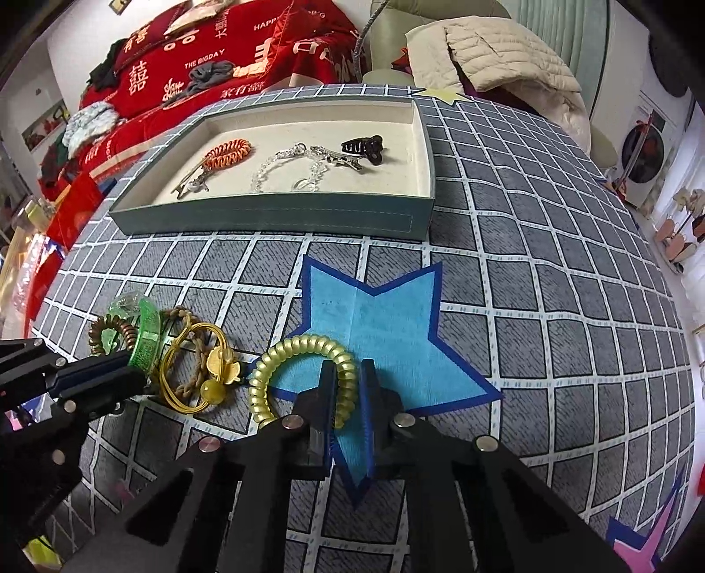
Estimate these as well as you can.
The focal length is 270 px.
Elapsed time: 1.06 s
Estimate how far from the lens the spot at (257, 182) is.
21.6 centimeters.

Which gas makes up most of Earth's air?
Nitrogen

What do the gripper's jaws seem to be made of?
Black plastic

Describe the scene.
A black gripper reaches over a table with a grey checked cloth, near a yellow-green coiled hair tie lying on a blue star. A shallow box holding hair accessories sits further back, with more hair ties in a pile to the left. Behind the table are a red-covered sofa, a chair with a cream jacket on it and a washing machine.

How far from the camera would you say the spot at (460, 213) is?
18.5 centimeters.

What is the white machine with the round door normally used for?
Washing clothes

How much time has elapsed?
The elapsed time is 1.06 s.

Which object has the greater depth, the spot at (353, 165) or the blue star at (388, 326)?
The spot at (353, 165).

